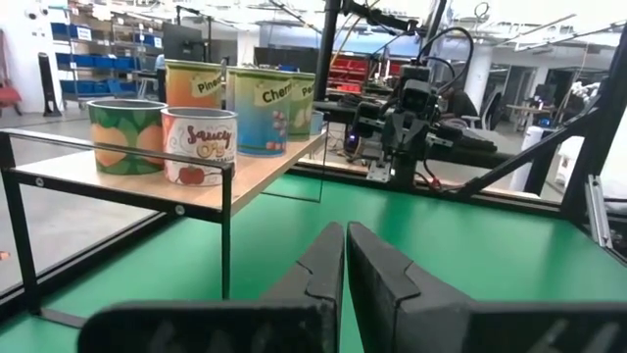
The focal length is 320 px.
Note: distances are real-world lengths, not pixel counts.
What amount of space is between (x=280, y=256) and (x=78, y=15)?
542.5cm

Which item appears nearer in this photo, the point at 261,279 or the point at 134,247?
the point at 261,279

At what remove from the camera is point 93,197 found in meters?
0.243

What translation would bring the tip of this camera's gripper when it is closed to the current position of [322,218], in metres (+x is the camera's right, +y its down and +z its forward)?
(0.002, 0.050, 0.460)

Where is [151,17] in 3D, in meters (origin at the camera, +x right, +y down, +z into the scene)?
(-2.276, -2.242, 4.336)

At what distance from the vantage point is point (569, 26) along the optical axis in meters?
3.774

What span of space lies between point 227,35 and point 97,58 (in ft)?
5.859

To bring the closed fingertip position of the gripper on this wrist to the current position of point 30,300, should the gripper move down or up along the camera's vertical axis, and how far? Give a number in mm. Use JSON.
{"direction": "down", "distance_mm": 96}

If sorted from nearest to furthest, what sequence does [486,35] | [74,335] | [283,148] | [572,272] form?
1. [74,335]
2. [283,148]
3. [572,272]
4. [486,35]

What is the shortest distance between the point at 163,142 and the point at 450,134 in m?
0.463

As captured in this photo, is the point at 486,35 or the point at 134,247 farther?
the point at 486,35

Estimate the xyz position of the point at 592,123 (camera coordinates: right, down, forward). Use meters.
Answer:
(0.538, -0.110, 0.612)

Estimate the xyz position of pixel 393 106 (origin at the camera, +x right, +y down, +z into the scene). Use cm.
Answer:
(14.2, -13.5, 58.4)

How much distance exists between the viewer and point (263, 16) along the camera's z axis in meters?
4.403

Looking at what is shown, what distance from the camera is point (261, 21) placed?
440.5cm

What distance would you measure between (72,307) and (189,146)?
0.729 ft

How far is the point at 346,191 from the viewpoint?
27.87 inches

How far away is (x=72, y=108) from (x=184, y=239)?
5.257 m

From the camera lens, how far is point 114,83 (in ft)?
14.447

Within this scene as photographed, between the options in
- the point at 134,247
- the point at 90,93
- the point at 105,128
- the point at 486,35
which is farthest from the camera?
the point at 90,93

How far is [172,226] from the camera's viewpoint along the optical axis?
0.490 m

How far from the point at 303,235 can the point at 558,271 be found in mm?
385

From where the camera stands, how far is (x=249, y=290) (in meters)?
0.366

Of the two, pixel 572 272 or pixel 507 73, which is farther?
pixel 507 73

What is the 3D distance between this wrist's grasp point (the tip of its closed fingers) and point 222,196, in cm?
13.0

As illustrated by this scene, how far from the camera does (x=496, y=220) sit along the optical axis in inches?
24.84

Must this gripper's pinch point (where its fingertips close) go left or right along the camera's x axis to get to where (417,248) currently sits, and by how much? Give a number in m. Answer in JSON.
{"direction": "right", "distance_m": 0.149}
